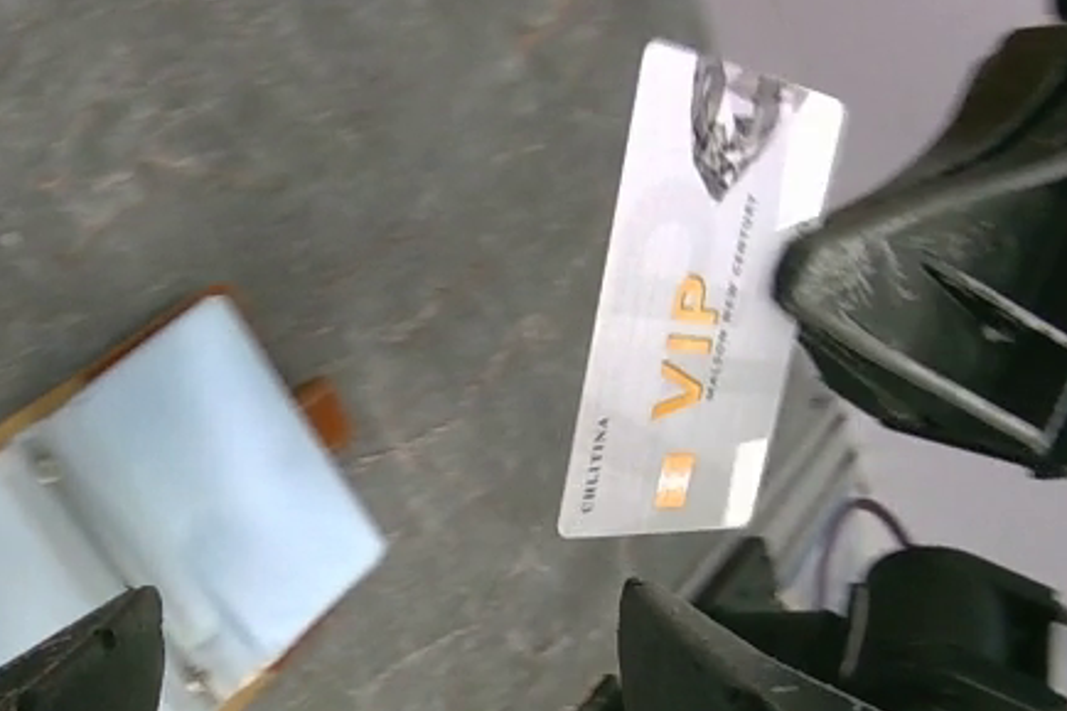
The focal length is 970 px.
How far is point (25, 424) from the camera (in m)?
0.239
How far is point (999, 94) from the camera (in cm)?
22.9
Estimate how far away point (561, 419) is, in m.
0.430
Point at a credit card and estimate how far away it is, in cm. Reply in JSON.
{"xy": [733, 148], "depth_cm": 16.9}
